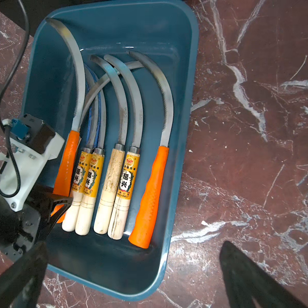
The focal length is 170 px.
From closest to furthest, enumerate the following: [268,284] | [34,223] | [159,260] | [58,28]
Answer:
[268,284] → [34,223] → [159,260] → [58,28]

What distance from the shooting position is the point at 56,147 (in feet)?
0.657

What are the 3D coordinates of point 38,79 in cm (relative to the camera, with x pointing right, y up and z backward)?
(-18.9, 11.4, -26.0)

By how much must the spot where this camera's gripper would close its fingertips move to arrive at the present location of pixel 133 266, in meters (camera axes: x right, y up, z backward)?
(-0.019, -0.103, -0.159)

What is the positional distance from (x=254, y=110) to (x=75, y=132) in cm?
28.0

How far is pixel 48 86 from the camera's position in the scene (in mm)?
279

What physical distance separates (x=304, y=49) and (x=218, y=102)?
0.121 metres

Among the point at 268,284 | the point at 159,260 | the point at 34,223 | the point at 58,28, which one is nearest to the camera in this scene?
the point at 268,284

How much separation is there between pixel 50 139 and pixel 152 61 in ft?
0.654

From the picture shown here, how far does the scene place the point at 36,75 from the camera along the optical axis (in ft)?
0.841

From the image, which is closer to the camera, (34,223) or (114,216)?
(34,223)

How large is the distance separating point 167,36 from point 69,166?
0.809ft

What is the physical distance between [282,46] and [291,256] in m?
0.263

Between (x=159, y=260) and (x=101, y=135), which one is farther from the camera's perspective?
(x=101, y=135)

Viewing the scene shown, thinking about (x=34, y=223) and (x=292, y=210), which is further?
(x=292, y=210)

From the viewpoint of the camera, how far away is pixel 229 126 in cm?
27.0

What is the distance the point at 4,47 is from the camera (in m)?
0.350

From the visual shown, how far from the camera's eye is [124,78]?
0.929ft

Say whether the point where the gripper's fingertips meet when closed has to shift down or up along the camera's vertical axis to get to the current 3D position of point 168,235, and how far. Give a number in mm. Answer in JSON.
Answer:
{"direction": "down", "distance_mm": 38}

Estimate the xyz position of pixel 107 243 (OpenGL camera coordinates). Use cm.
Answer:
(-7.7, -13.7, -27.9)

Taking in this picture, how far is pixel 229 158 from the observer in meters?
0.268

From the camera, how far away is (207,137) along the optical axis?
10.79 inches

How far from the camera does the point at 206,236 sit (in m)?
0.268

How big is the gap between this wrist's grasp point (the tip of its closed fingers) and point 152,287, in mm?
144

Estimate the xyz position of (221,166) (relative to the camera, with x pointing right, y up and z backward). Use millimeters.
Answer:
(96, -17, -269)

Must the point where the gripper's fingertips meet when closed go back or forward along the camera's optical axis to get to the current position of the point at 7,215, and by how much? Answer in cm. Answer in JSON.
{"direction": "forward", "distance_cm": 6.7}

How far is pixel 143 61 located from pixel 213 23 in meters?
0.118
